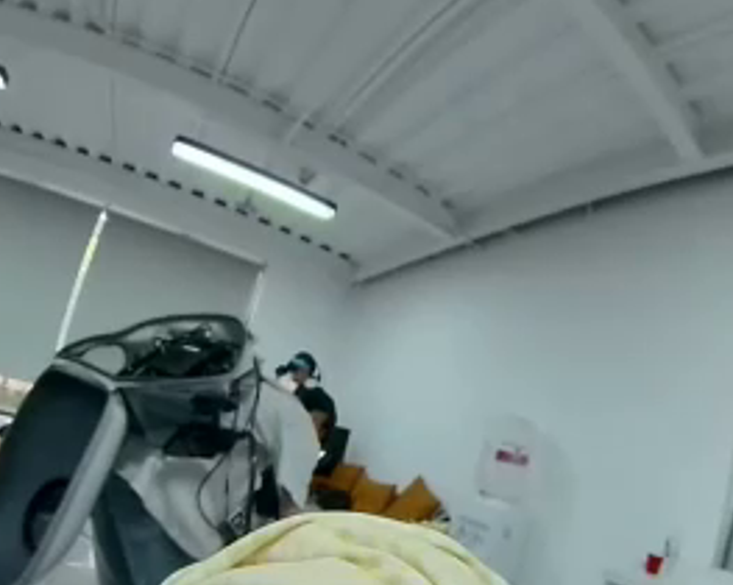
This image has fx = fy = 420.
[INFO] pixel (575,391) z-depth (m): 1.99
[INFO] relative depth pixel (372,246) wrt pixel (494,48) (m): 2.43
[INFO] pixel (246,238) range from camera (m): 4.42
[INFO] camera-nearest of pixel (199,112) and pixel (149,268): pixel (199,112)
[INFO] depth at pixel (452,137) (m): 2.61
[INFO] 3D dist pixel (246,238) to pixel (494,48) (m): 3.10
